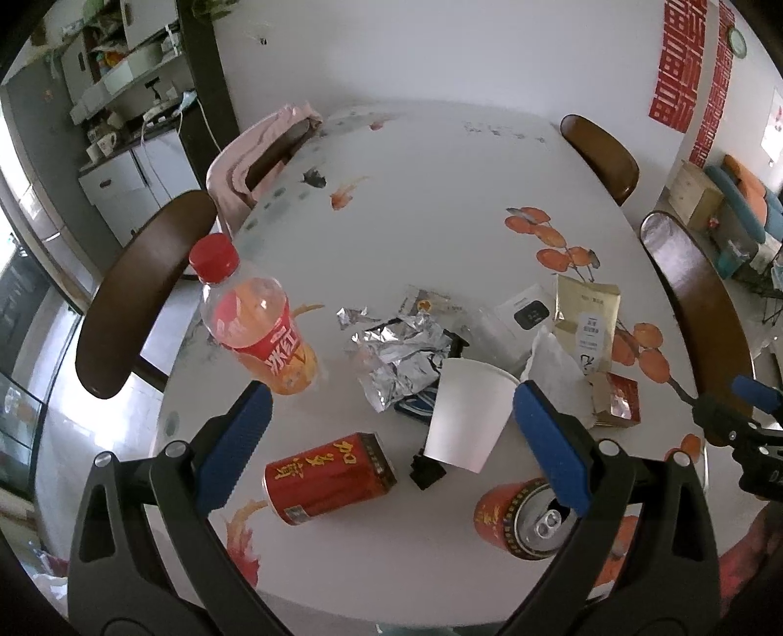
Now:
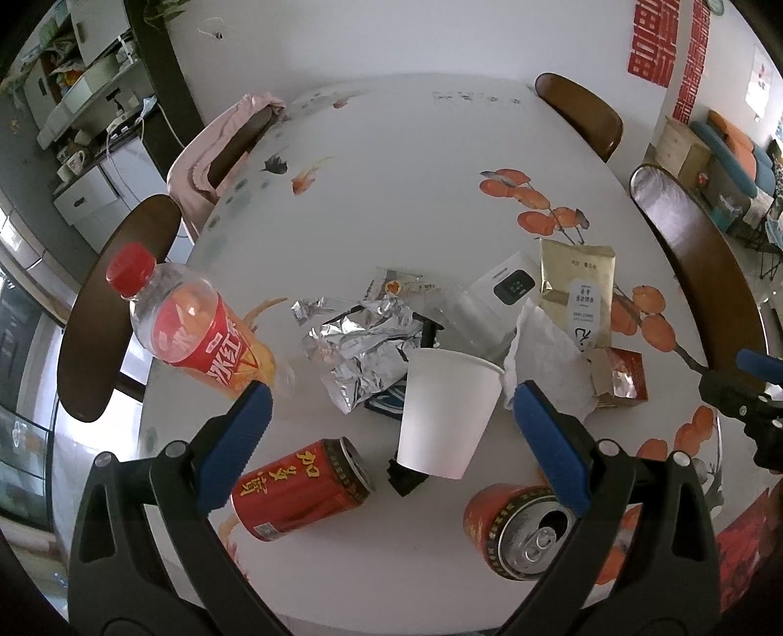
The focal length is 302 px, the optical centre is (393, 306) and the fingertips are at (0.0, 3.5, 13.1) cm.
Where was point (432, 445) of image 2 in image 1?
[458, 441]
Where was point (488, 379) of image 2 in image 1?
[507, 388]
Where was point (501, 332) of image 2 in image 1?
[518, 352]
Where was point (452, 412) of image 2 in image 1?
[476, 413]
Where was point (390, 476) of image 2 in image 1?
[412, 470]
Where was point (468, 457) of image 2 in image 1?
[486, 455]
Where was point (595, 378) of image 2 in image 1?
[595, 399]
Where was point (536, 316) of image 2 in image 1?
[548, 341]
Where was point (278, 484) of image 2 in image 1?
[314, 469]
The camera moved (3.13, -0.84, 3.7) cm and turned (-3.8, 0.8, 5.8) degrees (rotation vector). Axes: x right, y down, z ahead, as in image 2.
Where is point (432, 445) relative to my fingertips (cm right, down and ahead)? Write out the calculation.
Same point in image 1: (458, 441)
Lens distortion: small
Corrected for the turn = (458, 441) rotated by (3.8, -0.8, -5.8) degrees = (464, 411)
Shift in y = 411 - 445 = -34 px
Pixels from centre = 411 - 306 = 105 px
Depth = (focal length × move down - pixels from centre × move ahead) / shift = (302 × (-0.84) - 105 × 3.7) / (-34) = (-253.68 - 388.5) / (-34) = -642.18 / (-34) = 18.9 cm
Right of the camera ≈ 2.7 cm
Down from the camera ≈ 9.5 cm
Offset = (right, down, depth) - fingertips = (2.7, 9.5, 18.9) - (0.0, 3.5, 13.1) = (2.7, 6.0, 5.8) cm
Between the fingers? no
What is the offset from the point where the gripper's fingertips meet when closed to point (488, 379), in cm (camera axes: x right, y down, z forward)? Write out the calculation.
Same point in image 1: (507, 388)
Lens distortion: too large to triangulate
Estimated depth ≈ 20.6 cm
Right of the camera ≈ 6.8 cm
Down from the camera ≈ 5.3 cm
Offset = (right, down, depth) - fingertips = (6.8, 5.3, 20.6) - (0.0, 3.5, 13.1) = (6.8, 1.8, 7.5) cm
Between the fingers? no
